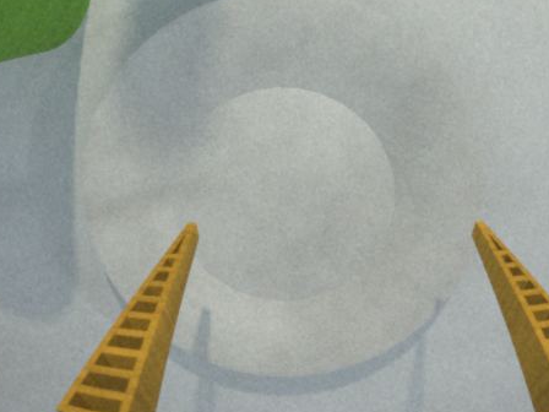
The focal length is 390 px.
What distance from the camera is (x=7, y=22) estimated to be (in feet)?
0.334

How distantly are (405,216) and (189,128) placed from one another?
0.107 meters

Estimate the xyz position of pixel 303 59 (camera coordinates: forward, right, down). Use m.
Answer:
(0.154, 0.011, -0.060)

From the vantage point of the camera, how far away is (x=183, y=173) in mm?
178

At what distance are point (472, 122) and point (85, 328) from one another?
239mm

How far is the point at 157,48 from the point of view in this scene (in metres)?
0.147

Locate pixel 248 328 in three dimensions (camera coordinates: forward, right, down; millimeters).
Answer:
(196, -14, 62)

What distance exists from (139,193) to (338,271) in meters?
0.103

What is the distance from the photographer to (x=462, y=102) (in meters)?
0.147

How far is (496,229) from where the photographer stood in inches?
7.25

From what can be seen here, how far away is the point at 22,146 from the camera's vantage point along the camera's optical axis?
0.182 m

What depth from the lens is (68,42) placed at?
6.44 inches

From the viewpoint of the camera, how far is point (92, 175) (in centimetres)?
16.6
